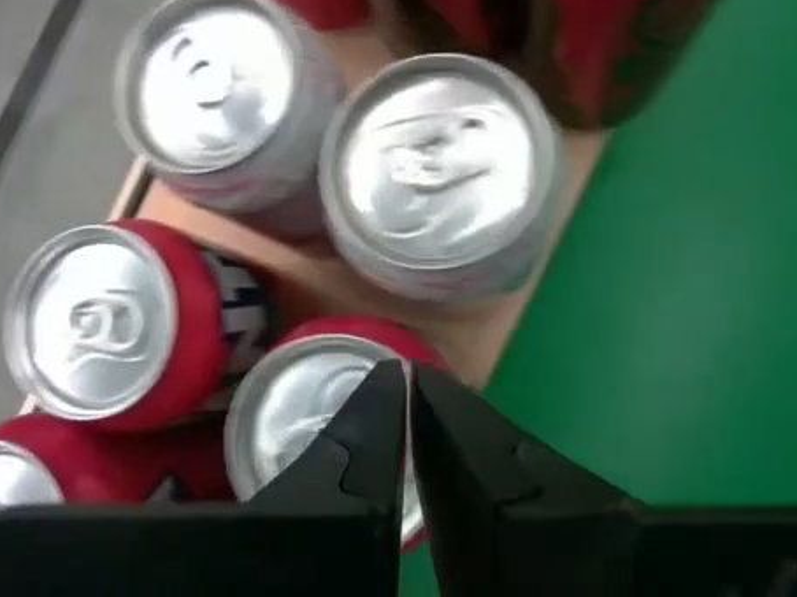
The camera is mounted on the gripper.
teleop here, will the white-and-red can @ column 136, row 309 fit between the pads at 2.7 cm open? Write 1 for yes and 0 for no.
0
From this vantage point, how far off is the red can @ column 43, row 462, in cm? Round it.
around 16 cm
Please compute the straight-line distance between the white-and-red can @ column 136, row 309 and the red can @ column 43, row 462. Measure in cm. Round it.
around 5 cm
